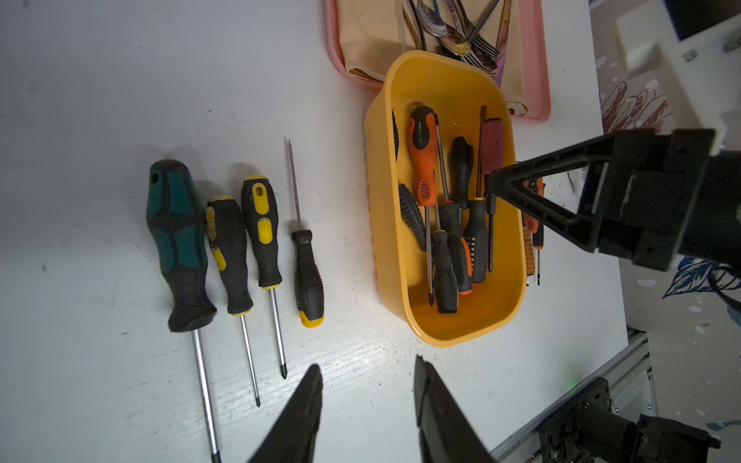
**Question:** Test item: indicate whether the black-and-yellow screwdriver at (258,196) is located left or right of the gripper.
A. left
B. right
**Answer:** A. left

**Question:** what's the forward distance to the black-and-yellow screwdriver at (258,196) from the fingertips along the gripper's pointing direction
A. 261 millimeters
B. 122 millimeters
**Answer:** B. 122 millimeters

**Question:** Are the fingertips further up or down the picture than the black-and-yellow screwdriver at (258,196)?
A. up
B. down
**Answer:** B. down

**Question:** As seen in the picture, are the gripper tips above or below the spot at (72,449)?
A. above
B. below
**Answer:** A. above

